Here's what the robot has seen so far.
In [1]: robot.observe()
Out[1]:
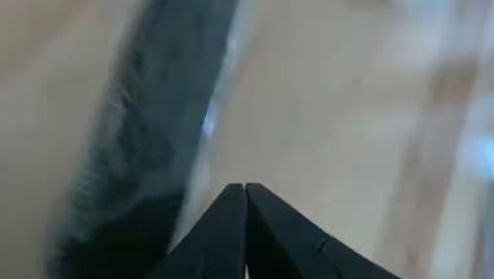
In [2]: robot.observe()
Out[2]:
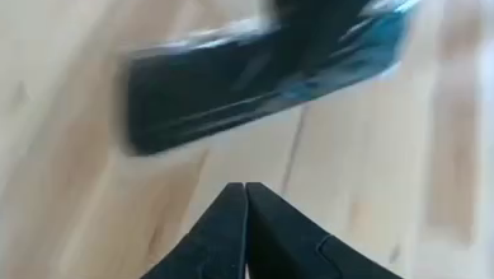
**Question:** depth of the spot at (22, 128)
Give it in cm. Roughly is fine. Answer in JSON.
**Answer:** {"estimate_cm": 18}

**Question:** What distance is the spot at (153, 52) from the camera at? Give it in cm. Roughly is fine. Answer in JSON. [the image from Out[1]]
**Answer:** {"estimate_cm": 11}

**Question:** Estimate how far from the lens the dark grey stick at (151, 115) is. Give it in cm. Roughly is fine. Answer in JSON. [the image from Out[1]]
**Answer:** {"estimate_cm": 11}

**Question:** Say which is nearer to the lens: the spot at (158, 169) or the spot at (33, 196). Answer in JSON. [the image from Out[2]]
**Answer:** {"estimate": "spot at (33, 196)"}

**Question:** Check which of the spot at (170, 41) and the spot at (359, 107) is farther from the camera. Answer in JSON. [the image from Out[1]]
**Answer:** {"estimate": "spot at (359, 107)"}

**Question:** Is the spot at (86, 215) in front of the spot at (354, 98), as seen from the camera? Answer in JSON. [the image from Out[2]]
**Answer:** {"estimate": true}

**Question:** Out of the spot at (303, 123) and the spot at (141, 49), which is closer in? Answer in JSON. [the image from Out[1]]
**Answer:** {"estimate": "spot at (141, 49)"}

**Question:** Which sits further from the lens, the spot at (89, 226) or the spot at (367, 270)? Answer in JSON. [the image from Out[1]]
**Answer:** {"estimate": "spot at (89, 226)"}

